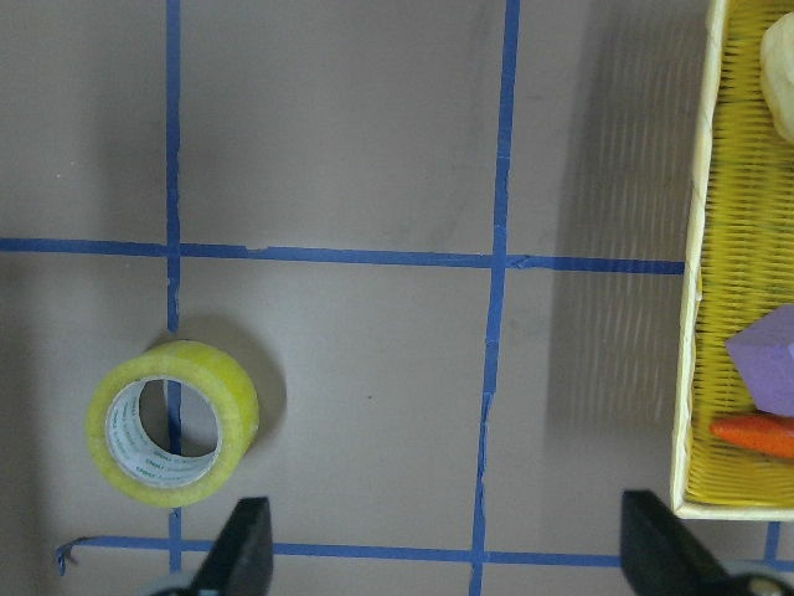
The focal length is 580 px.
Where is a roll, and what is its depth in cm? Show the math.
Position in the image: (150, 474)
Edges: (139, 356), (210, 493)
Span in the image = sqrt((210 - 139)^2 + (493 - 356)^2) = 154 px
Physical span ≈ 10.7 cm
Depth = focal length * physical span / span in the image = 580 * 10.7 / 154 = 40.3 cm
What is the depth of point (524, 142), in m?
0.419
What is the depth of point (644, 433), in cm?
44.7
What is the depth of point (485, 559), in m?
0.460
